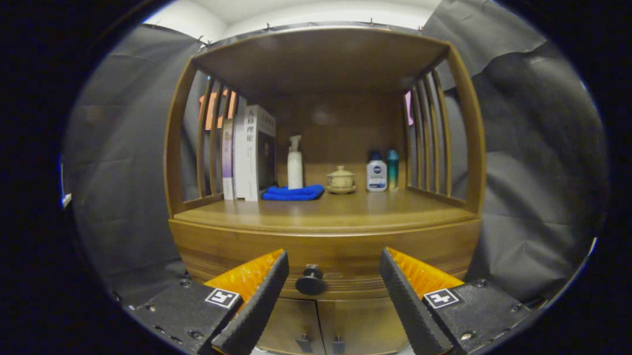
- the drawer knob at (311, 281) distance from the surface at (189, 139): 48.6 inches
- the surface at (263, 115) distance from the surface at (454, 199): 19.7 inches
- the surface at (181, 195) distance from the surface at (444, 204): 20.6 inches
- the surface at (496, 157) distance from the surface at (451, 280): 34.3 inches
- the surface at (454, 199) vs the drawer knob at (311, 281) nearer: the drawer knob at (311, 281)
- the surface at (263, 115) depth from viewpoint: 18.5 inches
